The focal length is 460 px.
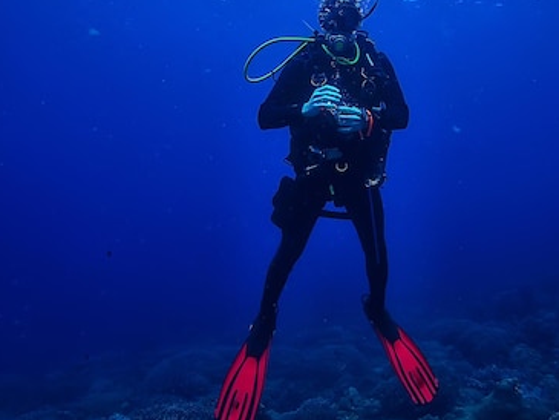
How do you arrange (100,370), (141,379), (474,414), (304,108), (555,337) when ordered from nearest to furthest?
(304,108) < (474,414) < (555,337) < (141,379) < (100,370)

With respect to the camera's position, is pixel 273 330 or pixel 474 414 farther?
pixel 474 414

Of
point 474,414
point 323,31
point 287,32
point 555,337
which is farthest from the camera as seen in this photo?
point 287,32

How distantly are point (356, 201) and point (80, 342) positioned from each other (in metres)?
37.1

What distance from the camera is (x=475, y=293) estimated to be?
89.5 feet

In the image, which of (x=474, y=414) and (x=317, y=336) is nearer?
(x=474, y=414)

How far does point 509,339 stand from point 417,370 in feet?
35.7

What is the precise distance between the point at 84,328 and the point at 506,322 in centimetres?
3605

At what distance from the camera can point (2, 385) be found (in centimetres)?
2161

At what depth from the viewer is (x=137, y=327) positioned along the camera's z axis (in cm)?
3550

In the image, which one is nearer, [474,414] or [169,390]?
[474,414]

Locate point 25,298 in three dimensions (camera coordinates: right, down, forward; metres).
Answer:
(-41.84, 14.39, 83.23)

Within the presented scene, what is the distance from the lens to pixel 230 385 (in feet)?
15.2

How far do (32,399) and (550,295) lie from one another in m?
21.3

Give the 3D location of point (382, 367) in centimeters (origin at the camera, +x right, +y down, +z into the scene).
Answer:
(295, 441, 1323)

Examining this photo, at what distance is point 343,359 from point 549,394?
622 centimetres

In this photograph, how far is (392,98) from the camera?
4.35 meters

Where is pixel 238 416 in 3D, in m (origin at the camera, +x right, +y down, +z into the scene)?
(-0.36, 1.90, 4.51)

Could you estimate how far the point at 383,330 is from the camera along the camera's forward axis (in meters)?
4.90

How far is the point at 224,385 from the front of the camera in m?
4.65

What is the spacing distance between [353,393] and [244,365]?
5878mm

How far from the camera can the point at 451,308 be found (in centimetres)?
2358

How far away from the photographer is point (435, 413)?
822cm
